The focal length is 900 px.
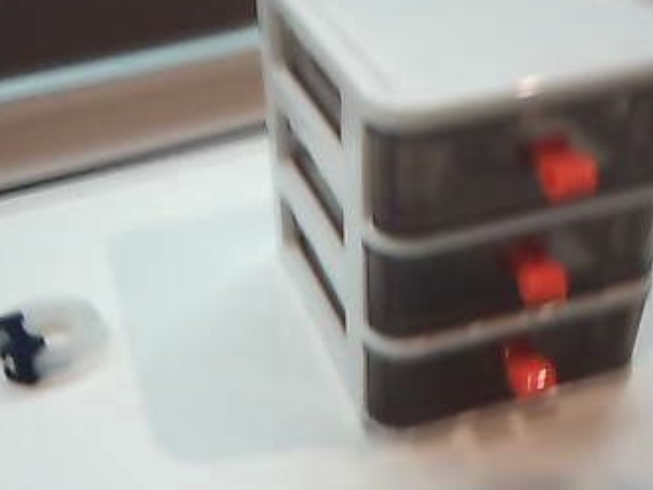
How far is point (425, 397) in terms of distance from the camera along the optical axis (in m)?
0.380

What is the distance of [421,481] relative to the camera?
14.63 inches

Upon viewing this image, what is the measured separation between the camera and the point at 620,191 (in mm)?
347

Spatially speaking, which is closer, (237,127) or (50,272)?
(50,272)

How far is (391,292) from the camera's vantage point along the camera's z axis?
0.346 m

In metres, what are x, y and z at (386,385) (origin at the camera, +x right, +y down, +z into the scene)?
(0.025, 0.059, 0.374)

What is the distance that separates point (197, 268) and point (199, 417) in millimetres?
113

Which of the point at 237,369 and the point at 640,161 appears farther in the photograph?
the point at 237,369

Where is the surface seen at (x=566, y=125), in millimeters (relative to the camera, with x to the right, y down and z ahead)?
(85, -42, 320)

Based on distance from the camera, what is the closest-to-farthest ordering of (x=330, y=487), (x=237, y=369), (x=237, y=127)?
1. (x=330, y=487)
2. (x=237, y=369)
3. (x=237, y=127)

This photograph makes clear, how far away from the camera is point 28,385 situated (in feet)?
1.385

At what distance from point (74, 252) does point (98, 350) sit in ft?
0.286

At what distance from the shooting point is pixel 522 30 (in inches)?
13.74

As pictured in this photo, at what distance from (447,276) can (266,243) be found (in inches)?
7.36

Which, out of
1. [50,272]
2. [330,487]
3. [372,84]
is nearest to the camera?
[372,84]

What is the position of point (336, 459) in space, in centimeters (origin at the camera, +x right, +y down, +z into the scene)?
(0.4, 9.1, 38.2)

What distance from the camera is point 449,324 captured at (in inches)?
14.05

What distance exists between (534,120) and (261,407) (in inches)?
7.17

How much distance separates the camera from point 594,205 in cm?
34.5

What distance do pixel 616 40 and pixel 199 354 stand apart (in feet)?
0.773

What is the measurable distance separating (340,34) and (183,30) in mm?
362

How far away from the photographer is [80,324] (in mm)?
443

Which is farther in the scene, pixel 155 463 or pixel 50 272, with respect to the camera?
pixel 50 272
